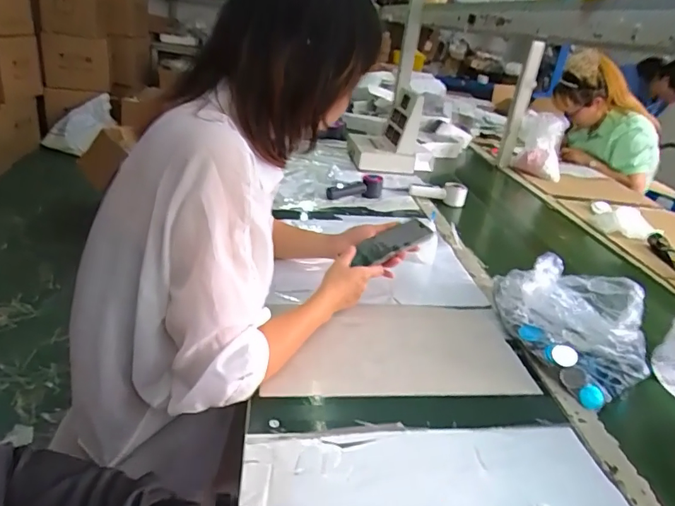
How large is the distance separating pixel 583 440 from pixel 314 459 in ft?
1.082

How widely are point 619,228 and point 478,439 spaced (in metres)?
0.986

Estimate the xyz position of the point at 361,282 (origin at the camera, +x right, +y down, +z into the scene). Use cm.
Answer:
(3.7, 4.6, 76.7)

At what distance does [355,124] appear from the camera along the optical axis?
2.075 m

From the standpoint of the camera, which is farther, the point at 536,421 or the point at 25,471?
the point at 536,421

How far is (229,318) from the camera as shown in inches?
21.08

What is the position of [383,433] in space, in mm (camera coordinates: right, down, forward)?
(54, 211, 568)

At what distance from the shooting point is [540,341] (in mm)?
709

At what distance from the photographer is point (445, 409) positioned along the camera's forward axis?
61.2cm

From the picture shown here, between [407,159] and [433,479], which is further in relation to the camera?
[407,159]

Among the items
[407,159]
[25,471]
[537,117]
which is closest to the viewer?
[25,471]

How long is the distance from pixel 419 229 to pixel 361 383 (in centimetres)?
30.9

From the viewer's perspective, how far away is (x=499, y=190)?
5.794 feet

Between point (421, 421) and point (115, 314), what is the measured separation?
1.320ft

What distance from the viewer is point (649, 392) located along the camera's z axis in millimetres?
709

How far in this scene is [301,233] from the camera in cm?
93.2

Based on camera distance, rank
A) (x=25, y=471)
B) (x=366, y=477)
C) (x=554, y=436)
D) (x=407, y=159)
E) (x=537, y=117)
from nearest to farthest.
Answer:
1. (x=25, y=471)
2. (x=366, y=477)
3. (x=554, y=436)
4. (x=407, y=159)
5. (x=537, y=117)

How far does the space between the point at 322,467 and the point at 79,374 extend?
13.82 inches

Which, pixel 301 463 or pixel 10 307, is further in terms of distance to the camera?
pixel 10 307

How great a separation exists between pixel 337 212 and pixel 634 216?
0.799 m

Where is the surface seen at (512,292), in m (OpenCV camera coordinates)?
(0.294, 0.066, 0.816)

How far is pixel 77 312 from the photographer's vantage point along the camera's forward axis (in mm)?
610

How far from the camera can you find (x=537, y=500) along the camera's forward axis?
507 millimetres
